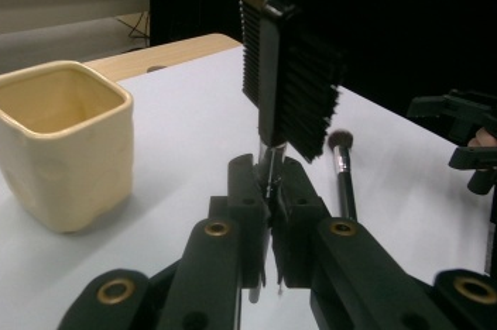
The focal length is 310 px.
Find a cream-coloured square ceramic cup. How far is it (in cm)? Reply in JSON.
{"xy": [57, 112], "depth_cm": 26.2}
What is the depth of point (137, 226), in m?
0.275
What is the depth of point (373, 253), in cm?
6.3
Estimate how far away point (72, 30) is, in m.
1.579
